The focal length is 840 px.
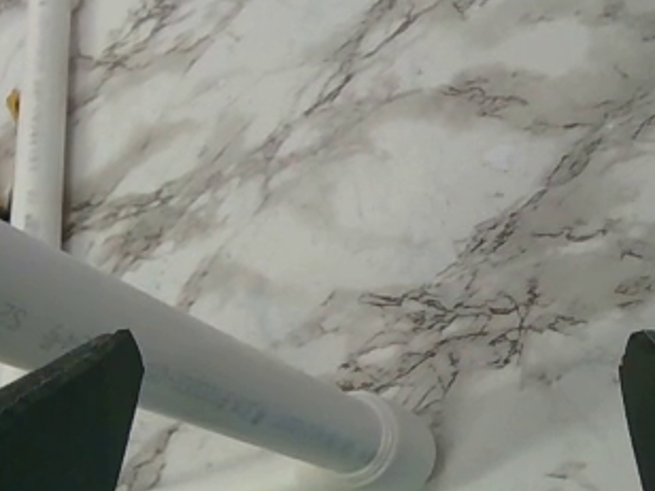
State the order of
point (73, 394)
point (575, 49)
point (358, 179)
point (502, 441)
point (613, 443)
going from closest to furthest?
point (73, 394)
point (613, 443)
point (502, 441)
point (575, 49)
point (358, 179)

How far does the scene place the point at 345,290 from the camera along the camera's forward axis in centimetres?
37.0

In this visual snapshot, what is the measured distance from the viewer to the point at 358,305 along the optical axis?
364 millimetres

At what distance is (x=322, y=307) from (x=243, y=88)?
140 millimetres

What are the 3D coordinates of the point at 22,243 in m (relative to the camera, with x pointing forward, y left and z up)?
(0.160, 0.056, 0.000)

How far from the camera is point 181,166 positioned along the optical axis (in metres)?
0.449

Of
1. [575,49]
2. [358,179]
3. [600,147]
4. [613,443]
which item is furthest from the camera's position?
[358,179]

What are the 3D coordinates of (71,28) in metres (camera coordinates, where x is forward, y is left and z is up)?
(0.544, 0.161, 0.138)

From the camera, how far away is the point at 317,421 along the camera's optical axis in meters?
0.246

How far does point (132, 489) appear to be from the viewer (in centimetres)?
38.8

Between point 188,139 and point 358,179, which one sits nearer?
point 358,179

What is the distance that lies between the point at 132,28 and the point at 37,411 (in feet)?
1.426

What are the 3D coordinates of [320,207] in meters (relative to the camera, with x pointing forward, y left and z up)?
(0.393, 0.003, 0.018)

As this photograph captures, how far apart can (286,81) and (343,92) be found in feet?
0.124

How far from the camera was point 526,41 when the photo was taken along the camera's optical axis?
36.9 centimetres

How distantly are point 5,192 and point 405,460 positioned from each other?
329 millimetres

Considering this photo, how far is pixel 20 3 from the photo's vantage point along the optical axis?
1.919 ft

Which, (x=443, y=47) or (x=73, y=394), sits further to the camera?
(x=443, y=47)

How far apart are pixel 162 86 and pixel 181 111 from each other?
0.027 m

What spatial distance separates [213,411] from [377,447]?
0.085 metres

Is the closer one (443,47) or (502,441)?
(502,441)

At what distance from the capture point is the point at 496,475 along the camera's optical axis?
1.005 ft

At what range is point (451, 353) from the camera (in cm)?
33.3
